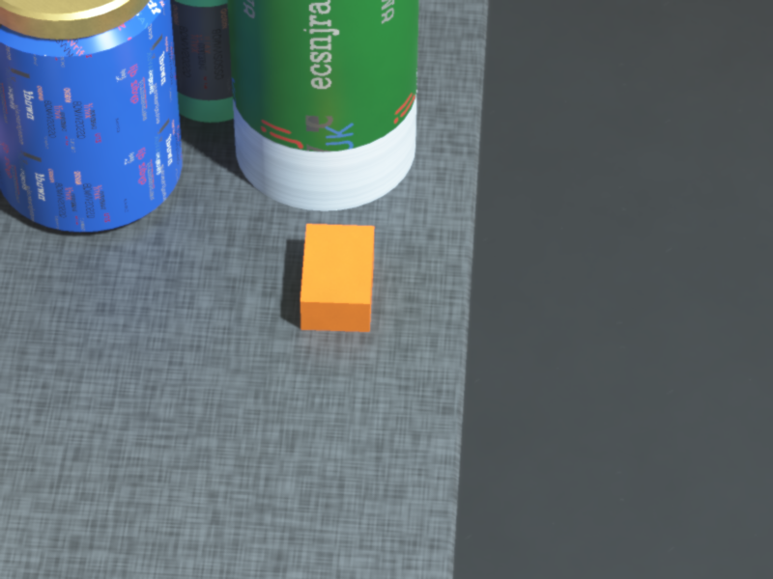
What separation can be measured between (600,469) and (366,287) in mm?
829

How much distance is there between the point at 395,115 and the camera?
116.7 centimetres

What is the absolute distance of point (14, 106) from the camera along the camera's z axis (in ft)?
3.686

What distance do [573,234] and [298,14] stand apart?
3.340 ft

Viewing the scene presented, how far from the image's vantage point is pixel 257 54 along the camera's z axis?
1132 mm

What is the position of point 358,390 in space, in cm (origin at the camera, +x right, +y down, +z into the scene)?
(-1.2, 4.5, 112.0)

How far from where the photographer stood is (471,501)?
75.26 inches

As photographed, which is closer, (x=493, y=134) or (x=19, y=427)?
(x=19, y=427)

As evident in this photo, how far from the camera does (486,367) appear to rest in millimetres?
2000

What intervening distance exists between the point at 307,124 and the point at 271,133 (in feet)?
0.073

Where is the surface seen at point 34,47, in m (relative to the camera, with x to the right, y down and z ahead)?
(-0.154, -0.106, 1.091)

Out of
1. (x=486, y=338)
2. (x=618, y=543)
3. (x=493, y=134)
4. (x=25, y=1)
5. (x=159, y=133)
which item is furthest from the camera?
(x=493, y=134)

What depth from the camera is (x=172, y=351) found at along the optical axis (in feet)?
3.722

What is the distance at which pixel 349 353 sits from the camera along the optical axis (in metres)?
1.134

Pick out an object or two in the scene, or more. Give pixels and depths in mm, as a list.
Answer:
- block (337, 278): 1138 mm

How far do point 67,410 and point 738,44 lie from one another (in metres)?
1.259

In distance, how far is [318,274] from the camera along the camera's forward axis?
1.140 meters

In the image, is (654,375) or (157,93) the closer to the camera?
(157,93)
